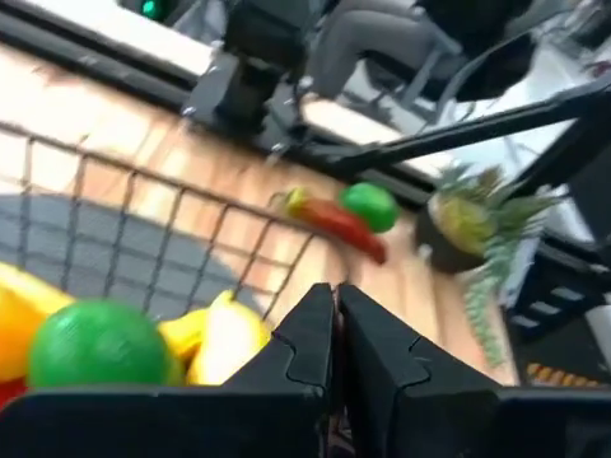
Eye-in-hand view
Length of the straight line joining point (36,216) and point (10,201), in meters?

0.024 m

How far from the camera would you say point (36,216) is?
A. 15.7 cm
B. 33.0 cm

B.

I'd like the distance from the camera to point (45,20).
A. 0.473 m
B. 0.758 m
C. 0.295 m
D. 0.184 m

A.

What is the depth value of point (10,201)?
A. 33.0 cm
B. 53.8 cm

A.

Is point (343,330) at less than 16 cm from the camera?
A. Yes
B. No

A.

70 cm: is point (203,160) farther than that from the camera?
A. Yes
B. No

B.

